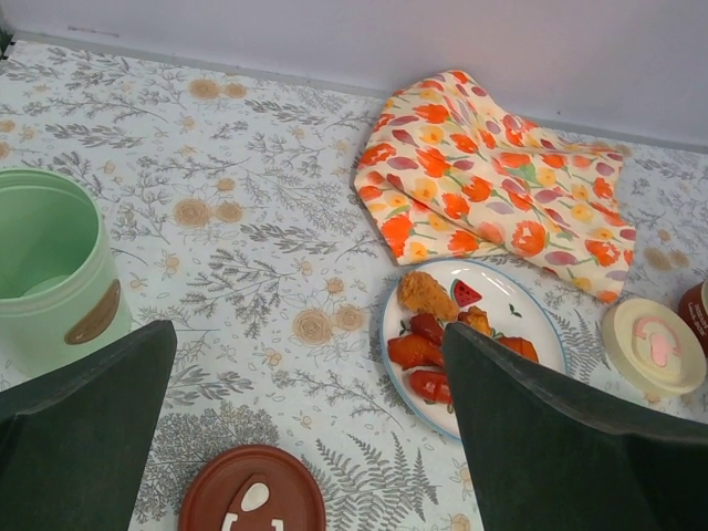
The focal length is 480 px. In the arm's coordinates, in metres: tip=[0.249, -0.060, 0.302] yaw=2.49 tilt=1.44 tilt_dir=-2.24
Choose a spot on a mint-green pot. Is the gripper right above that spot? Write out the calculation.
Mint-green pot: pixel (22, 260)
Going straight down, the gripper lands at: (246, 475)
Gap right in the picture ≈ -0.202 m
Gap up in the picture ≈ 0.153 m
Picture right, in the arm's axes = (cos(yaw), sin(yaw)) = (cos(2.49), sin(2.49)) = (-0.795, 0.606)
Picture up, in the arm's axes = (-sin(yaw), cos(yaw)) = (-0.606, -0.795)
Move = gap right × picture right + gap up × picture up = -0.202 × (-0.795, 0.606) + 0.153 × (-0.606, -0.795) = (0.068, -0.244) m
Target = tip + move = (0.249, -0.060) + (0.068, -0.244) = (0.317, -0.304) m
Length of the move = √(0.068² + (-0.244)²) = 0.253 m
Lined up (within 0.02 m)? 0.253 ≥ 0.02, so no
